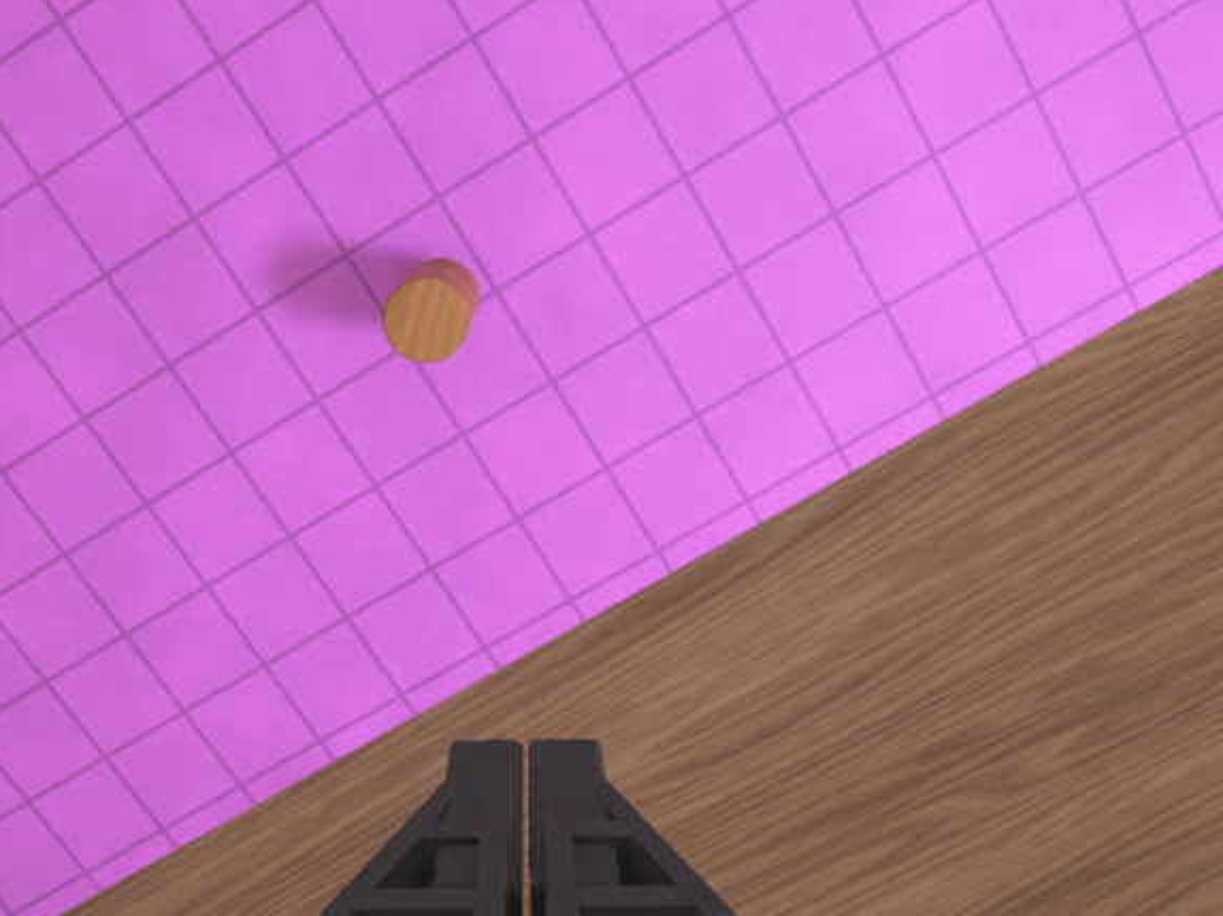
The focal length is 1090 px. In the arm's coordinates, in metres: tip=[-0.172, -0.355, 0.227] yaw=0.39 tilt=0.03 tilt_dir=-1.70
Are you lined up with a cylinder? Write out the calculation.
Cylinder: pixel (431, 312)
Spot straight below the gripper: (536, 337)
Offset right in the picture: about -0.037 m
Offset up in the picture: about 0.022 m
Picture right, in the arm's axes = (cos(yaw), sin(yaw)) = (cos(0.39), sin(0.39)) = (0.925, 0.380)
Picture up, in the arm's axes = (-sin(yaw), cos(yaw)) = (-0.380, 0.925)
Move = offset right * picture right + offset up * picture up = -0.037 * (0.925, 0.380) + 0.022 * (-0.380, 0.925) = (-0.043, 0.006) m
New position = tip + move = (-0.172, -0.355) + (-0.043, 0.006) = (-0.215, -0.349) m
Distance to move = sqrt((-0.043)^2 + 0.006^2) = 0.043 m
Lined up (within 0.02 m)? 0.043 >= 0.02, so no
